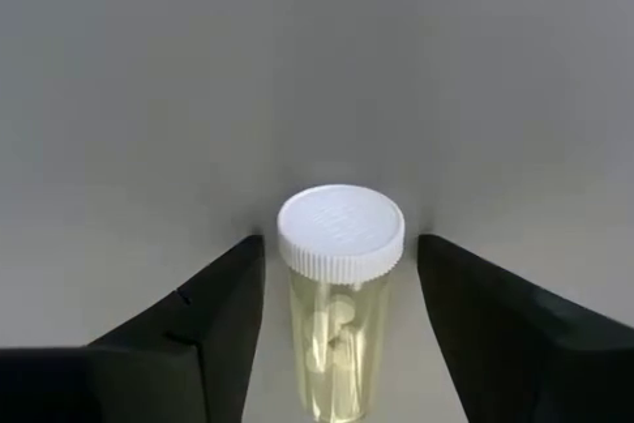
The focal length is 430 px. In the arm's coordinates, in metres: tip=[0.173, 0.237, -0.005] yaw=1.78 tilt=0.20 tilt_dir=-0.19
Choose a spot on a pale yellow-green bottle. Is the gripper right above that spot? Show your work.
Pale yellow-green bottle: pixel (338, 219)
Going straight down, the gripper lands at: (351, 258)
Offset right in the image ≈ -0.004 m
Offset up in the image ≈ 0.019 m
Image right, in the arm's axes = (cos(yaw), sin(yaw)) = (cos(1.78), sin(1.78)) = (-0.208, 0.978)
Image up, in the arm's axes = (-sin(yaw), cos(yaw)) = (-0.978, -0.208)
Move = offset right · image right + offset up · image up = -0.004 · (-0.208, 0.978) + 0.019 · (-0.978, -0.208) = (-0.018, -0.008) m
New position = tip + move = (0.173, 0.237) + (-0.018, -0.008) = (0.155, 0.229) m
Length of the move = √((-0.018)² + (-0.008)²) = 0.01970 m
Lined up (within 0.02 m)? 0.01970 < 0.02, so yes
